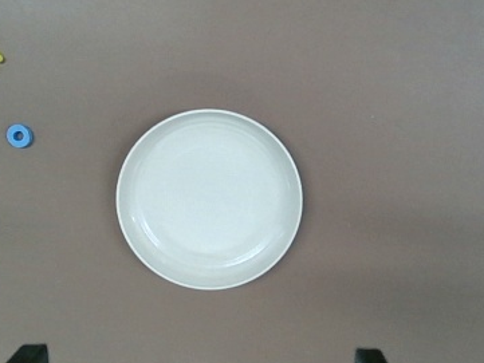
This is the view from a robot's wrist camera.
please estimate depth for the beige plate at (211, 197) Approximately 22.5 inches
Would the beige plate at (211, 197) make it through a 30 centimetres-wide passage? Yes
